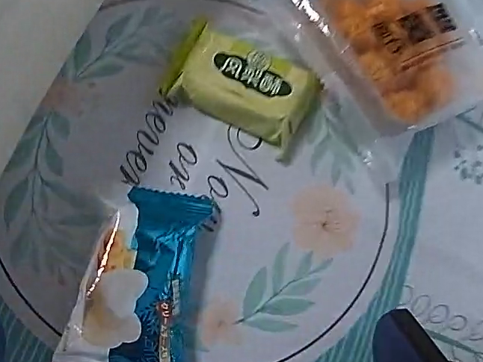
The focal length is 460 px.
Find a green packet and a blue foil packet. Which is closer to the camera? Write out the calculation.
Green packet: at (230, 78), depth: about 20.4 cm
Blue foil packet: at (126, 318), depth: about 16.3 cm
Compare the depths: 16.3 < 20.4
Closer: blue foil packet
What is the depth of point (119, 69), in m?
0.218
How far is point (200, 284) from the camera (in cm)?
19.0
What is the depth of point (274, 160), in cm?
21.2
